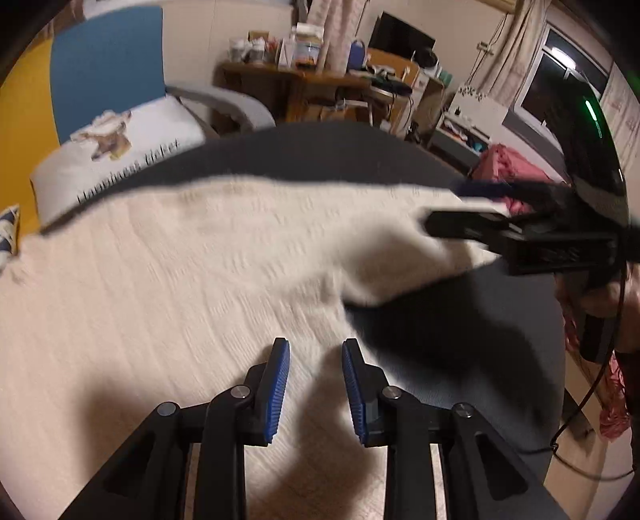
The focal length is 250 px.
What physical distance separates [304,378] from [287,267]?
0.072 meters

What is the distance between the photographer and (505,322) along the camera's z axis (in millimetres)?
185

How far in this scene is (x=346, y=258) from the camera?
17.9 centimetres

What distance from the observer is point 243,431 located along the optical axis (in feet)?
0.211

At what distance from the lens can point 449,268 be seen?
20.5cm

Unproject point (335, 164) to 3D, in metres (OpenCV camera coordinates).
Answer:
(0.028, -0.145, 0.283)

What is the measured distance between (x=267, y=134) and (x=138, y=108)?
20.05 inches

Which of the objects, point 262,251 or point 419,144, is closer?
point 262,251

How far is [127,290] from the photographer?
0.412 feet

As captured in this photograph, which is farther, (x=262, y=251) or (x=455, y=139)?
(x=455, y=139)

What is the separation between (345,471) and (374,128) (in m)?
0.545

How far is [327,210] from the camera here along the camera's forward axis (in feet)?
0.675

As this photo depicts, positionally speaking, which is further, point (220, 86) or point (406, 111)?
point (406, 111)

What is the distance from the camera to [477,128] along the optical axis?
1.625 m

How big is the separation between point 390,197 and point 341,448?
232 mm

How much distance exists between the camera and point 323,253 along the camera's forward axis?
6.97 inches

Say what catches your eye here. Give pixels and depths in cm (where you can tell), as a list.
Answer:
- dark table (320, 155): 29.0 cm
- white pillow (120, 160): 37.6 cm
- wooden desk (303, 84): 67.8 cm
- pink cloth (511, 164)

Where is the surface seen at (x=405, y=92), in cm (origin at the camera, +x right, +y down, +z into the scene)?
(59.5, -121.5, 116.3)
